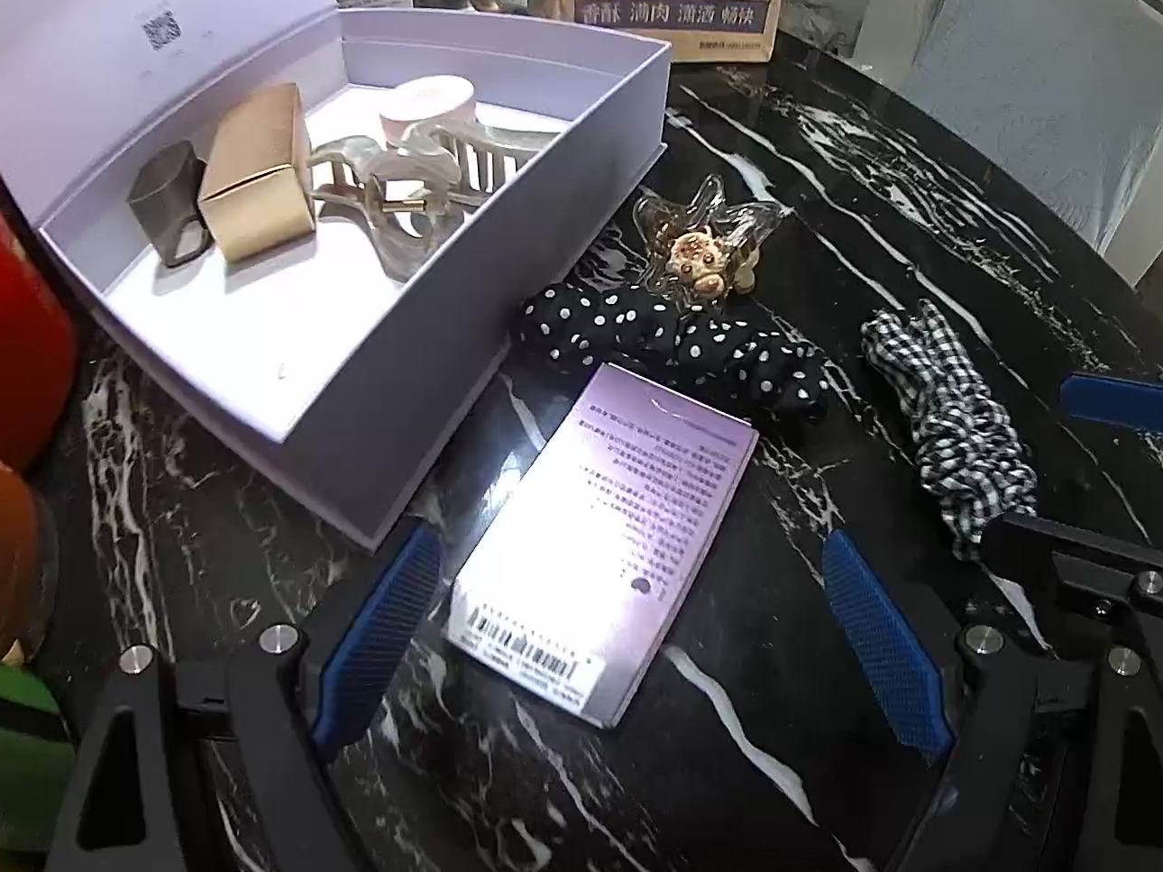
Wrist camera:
Operator: Is the flat lilac packet narrower than 8 centimeters or not?
Robot: yep
Operator: Should the dark clip go down or up in the frame in order to reach the open lilac box near x=375, y=339?
Robot: down
Operator: In the picture, would the dark clip be moved right or left to get to the flat lilac packet?
Robot: right
Operator: Along the horizontal axis of the image, is the beaded charm left or right of the pink tin near x=430, y=103?
Robot: right
Operator: In terms of the image's left and right, which way does the beaded charm go to reach the open lilac box near x=375, y=339?
Robot: left
Operator: To put the flat lilac packet where the gold carton near x=259, y=182 is, should it go right or left in the photo?
Robot: left
Operator: For the pink tin near x=430, y=103 to reach the location of the polka-dot scrunchie near x=673, y=348, what distances along the camera's left/right, up/down and forward/back are needed? Give it in cm. Count right and up and forward as positive.
Robot: [10.9, -12.5, -7.5]
Operator: Seen from the camera, does the pink tin near x=430, y=103 have to move closer or farther to get over to the flat lilac packet?
Robot: closer
